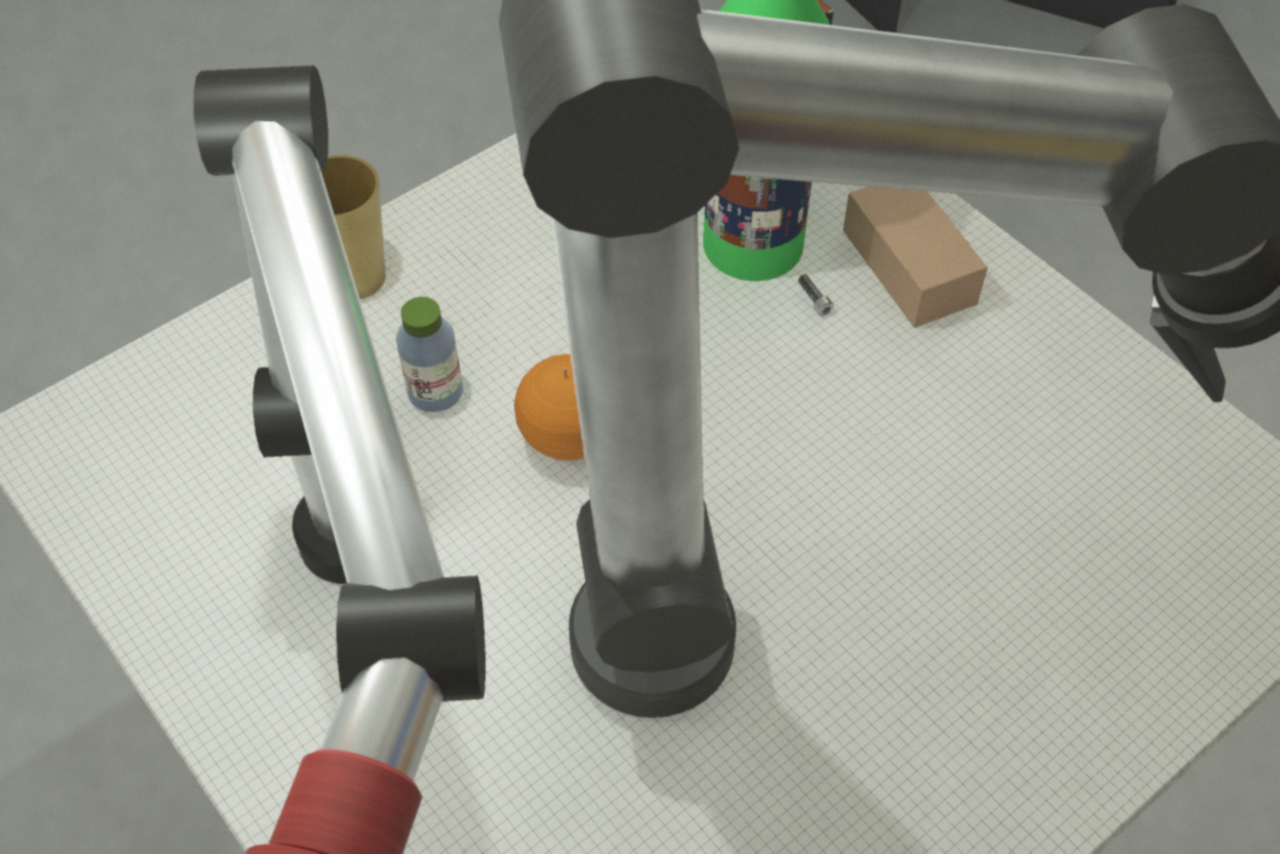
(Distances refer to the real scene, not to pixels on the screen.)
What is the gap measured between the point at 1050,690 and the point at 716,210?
46.4 centimetres

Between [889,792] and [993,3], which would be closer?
[889,792]

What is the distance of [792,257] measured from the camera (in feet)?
4.128

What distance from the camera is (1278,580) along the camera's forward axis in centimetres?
109.1

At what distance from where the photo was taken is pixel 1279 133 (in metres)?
0.680

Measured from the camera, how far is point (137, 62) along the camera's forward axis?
2376 mm

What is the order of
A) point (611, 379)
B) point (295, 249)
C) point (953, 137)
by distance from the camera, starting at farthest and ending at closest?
point (295, 249) → point (611, 379) → point (953, 137)

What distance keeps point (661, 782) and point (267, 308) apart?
1.336 ft

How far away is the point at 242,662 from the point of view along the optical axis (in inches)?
41.49

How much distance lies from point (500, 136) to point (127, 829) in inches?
45.38

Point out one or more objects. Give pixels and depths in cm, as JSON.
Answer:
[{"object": "box", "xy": [914, 252], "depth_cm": 121.8}]

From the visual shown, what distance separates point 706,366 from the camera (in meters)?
1.210

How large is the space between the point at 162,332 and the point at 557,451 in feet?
1.209

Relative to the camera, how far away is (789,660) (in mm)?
1053

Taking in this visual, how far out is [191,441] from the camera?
3.830 ft

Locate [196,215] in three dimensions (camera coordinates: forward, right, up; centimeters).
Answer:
(217.7, -65.3, 31.1)

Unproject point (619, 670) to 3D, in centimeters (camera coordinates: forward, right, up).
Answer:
(101.1, -1.4, -16.6)

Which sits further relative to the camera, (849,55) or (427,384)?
(427,384)
